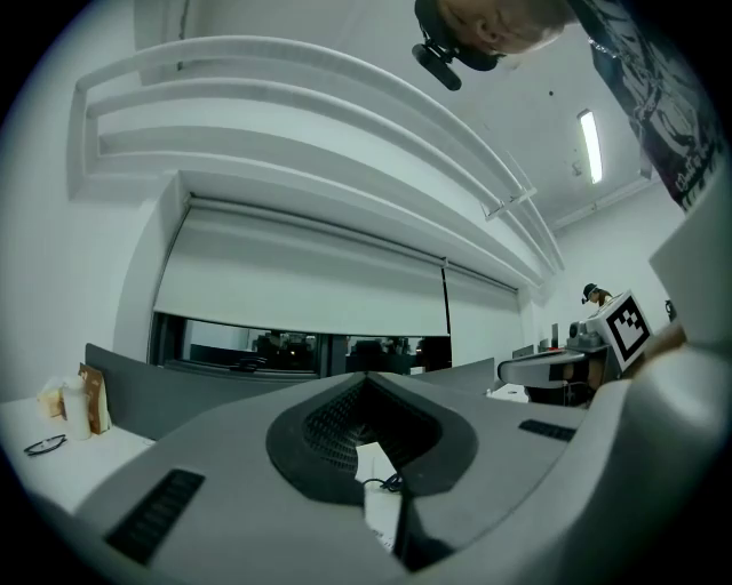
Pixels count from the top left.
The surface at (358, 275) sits 38 in from the camera.
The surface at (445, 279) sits 51 in from the camera.
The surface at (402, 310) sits 40 in from the camera.
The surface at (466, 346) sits 48 in from the camera.
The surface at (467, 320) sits 51 in from the camera.
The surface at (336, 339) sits 33 in from the camera.
